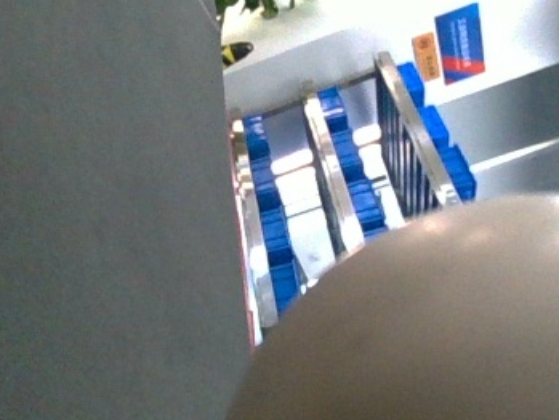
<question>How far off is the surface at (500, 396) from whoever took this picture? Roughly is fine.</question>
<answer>3 inches</answer>
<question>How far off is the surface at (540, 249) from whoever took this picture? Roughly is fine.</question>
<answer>3 inches</answer>
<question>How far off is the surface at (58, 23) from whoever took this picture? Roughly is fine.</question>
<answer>21 inches</answer>
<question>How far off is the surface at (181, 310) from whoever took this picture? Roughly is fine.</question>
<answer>23 inches</answer>
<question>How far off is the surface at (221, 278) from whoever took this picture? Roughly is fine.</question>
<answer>30 inches</answer>
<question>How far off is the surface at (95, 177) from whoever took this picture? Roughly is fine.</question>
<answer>19 inches</answer>
